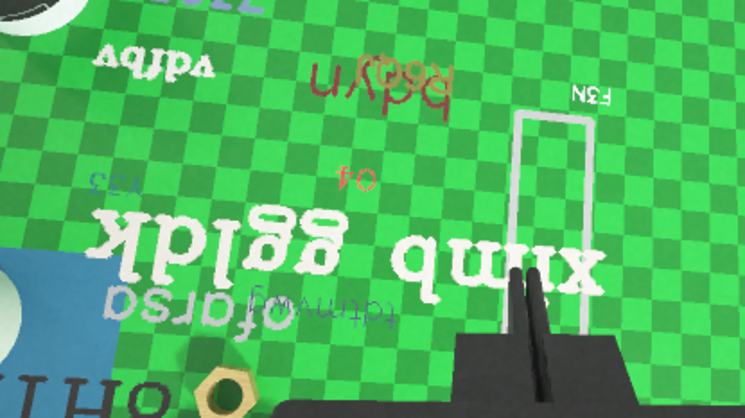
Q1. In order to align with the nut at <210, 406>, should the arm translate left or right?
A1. left

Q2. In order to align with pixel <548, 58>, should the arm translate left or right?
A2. right

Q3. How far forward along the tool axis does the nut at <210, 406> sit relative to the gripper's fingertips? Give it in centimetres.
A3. Around 7 cm to go.

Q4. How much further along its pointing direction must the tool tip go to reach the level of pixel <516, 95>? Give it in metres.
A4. Looks like 0.15 m.

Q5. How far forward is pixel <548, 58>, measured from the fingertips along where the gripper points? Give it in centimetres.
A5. About 16 cm, forward only.

